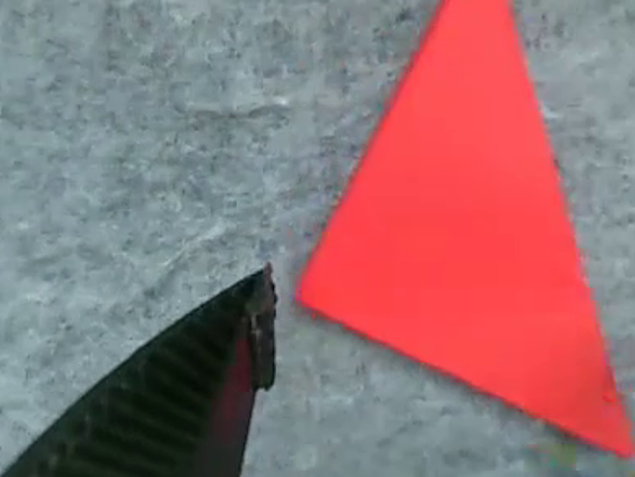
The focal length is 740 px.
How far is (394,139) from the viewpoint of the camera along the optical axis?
119mm

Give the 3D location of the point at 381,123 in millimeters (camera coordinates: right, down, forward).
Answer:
(10, -19, 120)

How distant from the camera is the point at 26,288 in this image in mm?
143

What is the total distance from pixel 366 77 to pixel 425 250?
31mm

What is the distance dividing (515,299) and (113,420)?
0.07 metres

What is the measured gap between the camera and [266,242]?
0.447 feet

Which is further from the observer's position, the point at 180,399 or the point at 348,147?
the point at 348,147

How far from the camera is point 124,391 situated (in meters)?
0.10

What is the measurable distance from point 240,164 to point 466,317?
0.05 metres

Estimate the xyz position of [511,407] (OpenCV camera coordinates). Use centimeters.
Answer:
(3.7, 3.2, 14.4)

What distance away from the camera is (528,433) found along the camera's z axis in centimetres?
14.6

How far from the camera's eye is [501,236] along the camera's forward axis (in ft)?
0.41

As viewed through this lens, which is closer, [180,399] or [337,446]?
[180,399]

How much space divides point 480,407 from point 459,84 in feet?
0.21

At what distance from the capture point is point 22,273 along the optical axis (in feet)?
0.47

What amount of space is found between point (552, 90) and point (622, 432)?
62mm

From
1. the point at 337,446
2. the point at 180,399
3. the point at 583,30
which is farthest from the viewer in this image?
the point at 337,446

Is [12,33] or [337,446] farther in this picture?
[337,446]

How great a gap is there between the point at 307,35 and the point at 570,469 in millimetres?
97

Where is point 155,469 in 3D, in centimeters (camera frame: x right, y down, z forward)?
(-1.9, 2.7, 8.8)

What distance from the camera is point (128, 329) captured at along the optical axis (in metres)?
0.14

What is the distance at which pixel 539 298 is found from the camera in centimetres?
12.7

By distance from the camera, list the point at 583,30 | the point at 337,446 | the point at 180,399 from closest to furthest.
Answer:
the point at 180,399 < the point at 583,30 < the point at 337,446
